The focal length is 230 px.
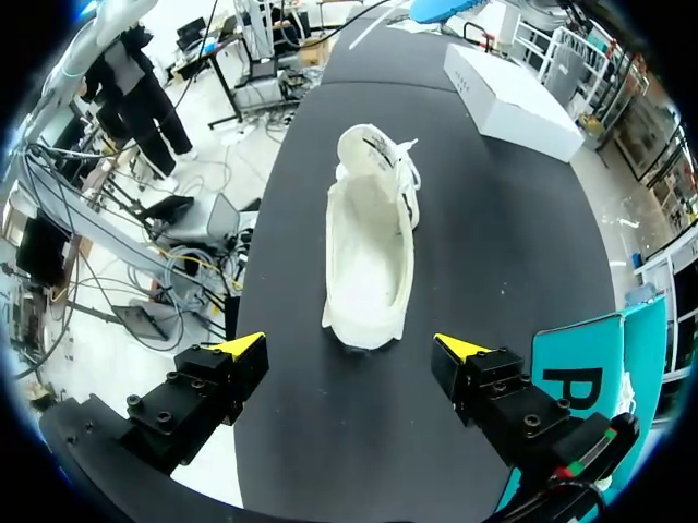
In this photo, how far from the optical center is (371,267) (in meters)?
0.257

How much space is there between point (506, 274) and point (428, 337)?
14.8 cm

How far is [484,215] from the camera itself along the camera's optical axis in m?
0.306

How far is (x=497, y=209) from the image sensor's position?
30.9cm

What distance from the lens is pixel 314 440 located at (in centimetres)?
20.9

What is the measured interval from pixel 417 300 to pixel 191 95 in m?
3.897

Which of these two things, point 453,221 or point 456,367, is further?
point 453,221

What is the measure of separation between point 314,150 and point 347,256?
8.94 inches

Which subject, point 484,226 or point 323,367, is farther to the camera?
point 484,226

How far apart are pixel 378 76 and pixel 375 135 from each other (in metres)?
0.506

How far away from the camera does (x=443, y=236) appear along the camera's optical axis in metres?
0.296

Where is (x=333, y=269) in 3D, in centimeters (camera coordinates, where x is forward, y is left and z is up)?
(19.7, 1.5, -1.1)

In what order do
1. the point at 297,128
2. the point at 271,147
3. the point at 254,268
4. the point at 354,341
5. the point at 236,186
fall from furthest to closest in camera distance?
the point at 271,147 > the point at 236,186 > the point at 297,128 > the point at 254,268 > the point at 354,341

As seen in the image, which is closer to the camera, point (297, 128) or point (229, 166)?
point (297, 128)

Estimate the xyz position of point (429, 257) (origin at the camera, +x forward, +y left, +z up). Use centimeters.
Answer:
(28.6, -10.1, -0.1)

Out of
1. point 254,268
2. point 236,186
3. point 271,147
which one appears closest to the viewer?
point 254,268

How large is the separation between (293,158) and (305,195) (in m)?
0.090

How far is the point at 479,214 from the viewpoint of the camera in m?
0.307

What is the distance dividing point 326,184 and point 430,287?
0.688 ft

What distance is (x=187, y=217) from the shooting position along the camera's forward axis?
34.05 inches

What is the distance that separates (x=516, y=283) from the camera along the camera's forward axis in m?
0.265

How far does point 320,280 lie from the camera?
282 mm

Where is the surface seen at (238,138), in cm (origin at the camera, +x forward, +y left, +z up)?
(150.8, 89.7, 94.1)
